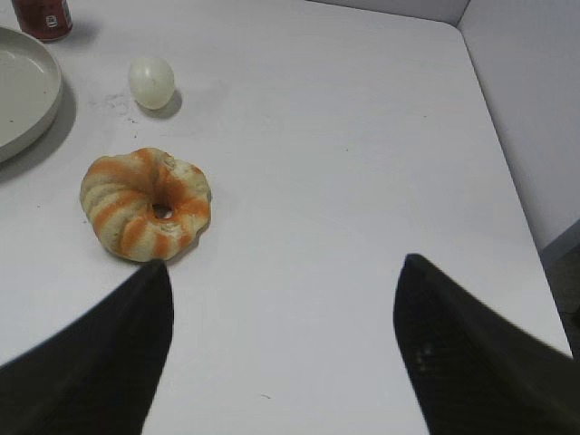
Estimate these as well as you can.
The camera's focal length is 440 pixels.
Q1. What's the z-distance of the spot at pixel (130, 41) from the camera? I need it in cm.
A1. 56.2 cm

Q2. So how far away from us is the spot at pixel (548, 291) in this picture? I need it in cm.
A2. 42.2 cm

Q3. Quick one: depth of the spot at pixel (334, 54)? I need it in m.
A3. 0.605 m

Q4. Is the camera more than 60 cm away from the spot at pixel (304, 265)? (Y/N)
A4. N

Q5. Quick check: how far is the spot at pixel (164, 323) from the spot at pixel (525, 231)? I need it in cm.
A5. 44.4 cm

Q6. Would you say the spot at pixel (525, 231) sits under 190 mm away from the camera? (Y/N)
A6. N

